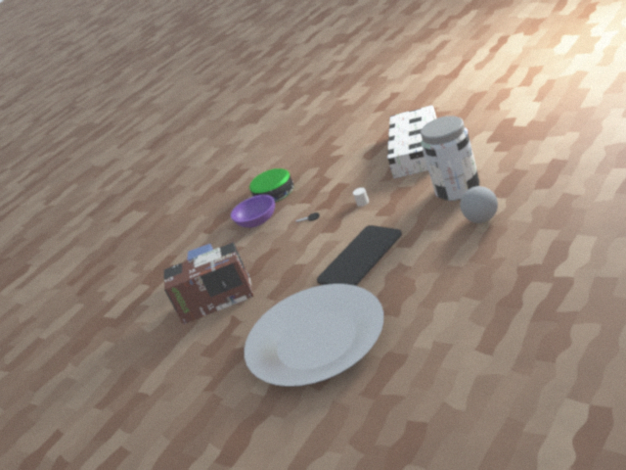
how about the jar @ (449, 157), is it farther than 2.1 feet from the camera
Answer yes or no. Yes.
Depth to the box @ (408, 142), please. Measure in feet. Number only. 4.5
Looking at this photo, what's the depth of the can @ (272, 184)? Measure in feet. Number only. 4.7
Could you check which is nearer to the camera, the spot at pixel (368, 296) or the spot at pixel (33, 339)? spot at pixel (368, 296)
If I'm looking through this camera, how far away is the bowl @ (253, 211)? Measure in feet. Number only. 4.7
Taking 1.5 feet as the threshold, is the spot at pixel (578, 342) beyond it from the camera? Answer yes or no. Yes.
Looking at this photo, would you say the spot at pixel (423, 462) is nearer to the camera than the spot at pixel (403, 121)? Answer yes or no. Yes.
